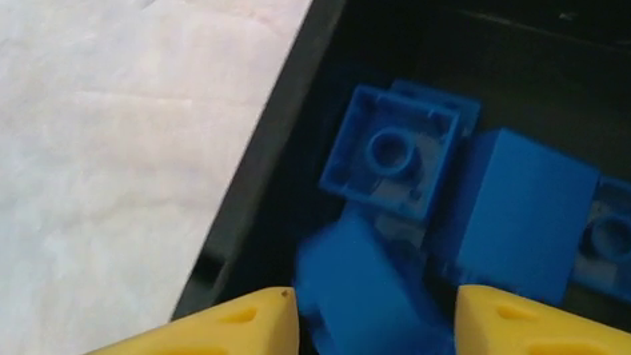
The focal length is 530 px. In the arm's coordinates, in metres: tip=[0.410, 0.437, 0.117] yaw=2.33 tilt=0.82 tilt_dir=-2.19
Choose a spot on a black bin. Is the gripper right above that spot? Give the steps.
Black bin: pixel (615, 7)
Going straight down, the gripper lands at: (431, 309)
Offset right in the picture ~ 0.066 m
Offset up in the picture ~ 0.089 m
Picture right, in the arm's axes = (cos(yaw), sin(yaw)) = (cos(2.33), sin(2.33)) = (-0.688, 0.725)
Picture up, in the arm's axes = (-sin(yaw), cos(yaw)) = (-0.725, -0.688)
Move = offset right * picture right + offset up * picture up = 0.066 * (-0.688, 0.725) + 0.089 * (-0.725, -0.688) = (-0.110, -0.013) m
Goal = tip + move = (0.410, 0.437) + (-0.110, -0.013) = (0.300, 0.424) m
Distance to move = sqrt((-0.110)**2 + (-0.013)**2) = 0.111 m
Lined up (within 0.02 m)? 0.111 >= 0.02, so no
